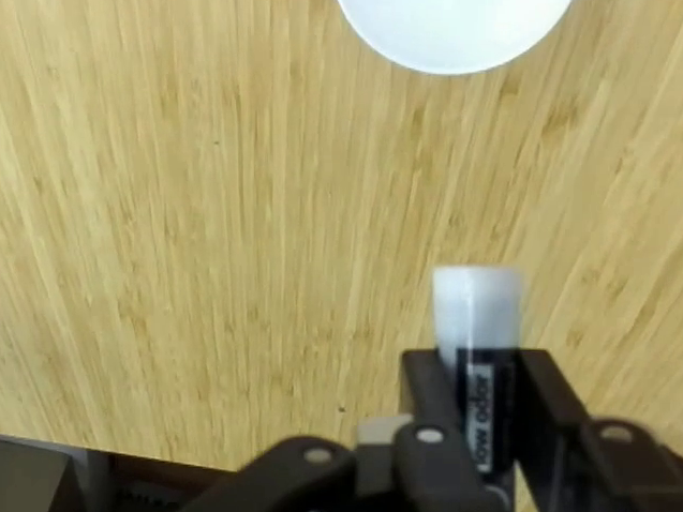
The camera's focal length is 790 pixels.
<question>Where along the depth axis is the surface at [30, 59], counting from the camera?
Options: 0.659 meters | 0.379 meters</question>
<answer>0.379 meters</answer>
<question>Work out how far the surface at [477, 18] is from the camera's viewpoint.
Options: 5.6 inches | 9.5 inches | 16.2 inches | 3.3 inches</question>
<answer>9.5 inches</answer>
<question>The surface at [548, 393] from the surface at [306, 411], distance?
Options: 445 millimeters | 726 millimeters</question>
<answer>445 millimeters</answer>
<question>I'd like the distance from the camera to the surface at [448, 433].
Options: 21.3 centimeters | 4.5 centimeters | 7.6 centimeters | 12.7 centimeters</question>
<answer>12.7 centimeters</answer>
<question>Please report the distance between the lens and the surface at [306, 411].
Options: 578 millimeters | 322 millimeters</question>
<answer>578 millimeters</answer>
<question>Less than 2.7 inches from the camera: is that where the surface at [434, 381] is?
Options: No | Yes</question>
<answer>No</answer>
